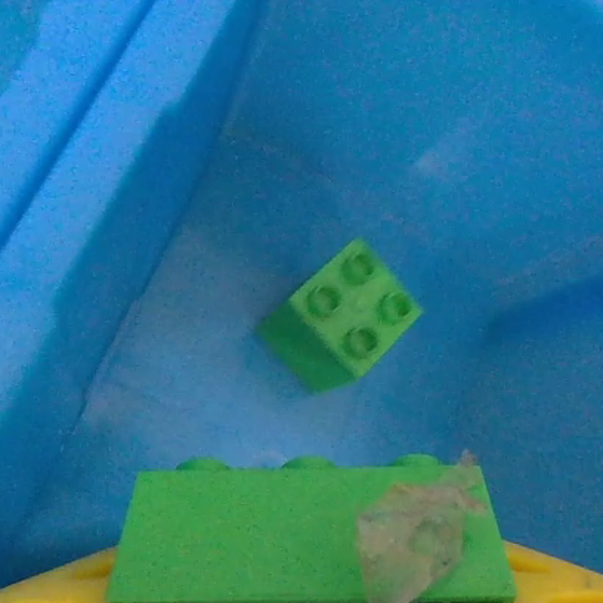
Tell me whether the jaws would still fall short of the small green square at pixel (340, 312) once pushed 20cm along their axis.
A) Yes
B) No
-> B)
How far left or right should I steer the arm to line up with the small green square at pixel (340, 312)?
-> right 11mm
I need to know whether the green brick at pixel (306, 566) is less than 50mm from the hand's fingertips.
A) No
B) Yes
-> B)
